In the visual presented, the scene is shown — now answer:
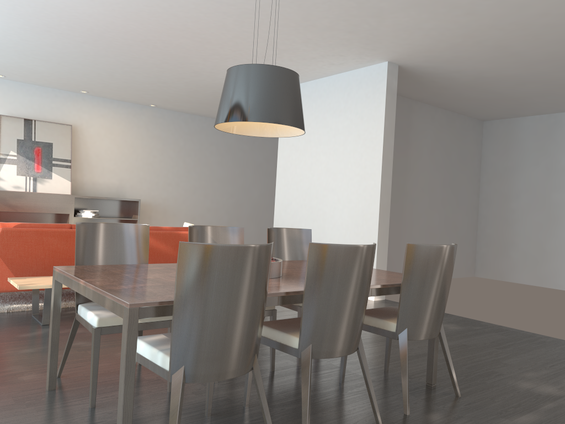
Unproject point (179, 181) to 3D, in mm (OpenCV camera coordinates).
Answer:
(-2290, -574, 10888)

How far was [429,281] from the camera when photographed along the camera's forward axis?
2883mm

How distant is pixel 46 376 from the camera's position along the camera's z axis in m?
3.04

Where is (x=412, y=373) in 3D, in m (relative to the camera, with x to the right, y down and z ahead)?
(0.93, 1.19, 3.51)

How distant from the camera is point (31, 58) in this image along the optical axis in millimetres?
7259

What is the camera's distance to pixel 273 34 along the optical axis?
18.7 feet

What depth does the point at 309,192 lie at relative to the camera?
751 centimetres

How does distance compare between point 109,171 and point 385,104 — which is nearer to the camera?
point 385,104

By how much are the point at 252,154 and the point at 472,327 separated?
791 cm

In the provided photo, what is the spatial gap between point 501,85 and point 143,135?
6917mm

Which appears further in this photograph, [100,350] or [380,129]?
[380,129]

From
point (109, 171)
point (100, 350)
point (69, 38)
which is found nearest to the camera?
point (100, 350)

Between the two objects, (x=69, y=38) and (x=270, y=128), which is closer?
(x=270, y=128)

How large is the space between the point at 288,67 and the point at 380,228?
2.62 meters

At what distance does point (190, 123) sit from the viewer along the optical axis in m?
11.0

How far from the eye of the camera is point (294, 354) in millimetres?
2467

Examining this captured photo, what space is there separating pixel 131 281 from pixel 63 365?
1011mm

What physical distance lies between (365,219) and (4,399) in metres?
4.82

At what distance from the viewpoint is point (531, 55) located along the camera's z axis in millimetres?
5887

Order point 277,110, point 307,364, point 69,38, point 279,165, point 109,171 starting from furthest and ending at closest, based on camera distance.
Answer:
point 109,171 > point 279,165 > point 69,38 > point 277,110 > point 307,364

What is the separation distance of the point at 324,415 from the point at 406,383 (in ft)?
1.70

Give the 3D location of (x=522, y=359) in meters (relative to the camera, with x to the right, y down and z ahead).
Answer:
(1.99, 1.25, 4.05)

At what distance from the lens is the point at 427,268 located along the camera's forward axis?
2868 millimetres
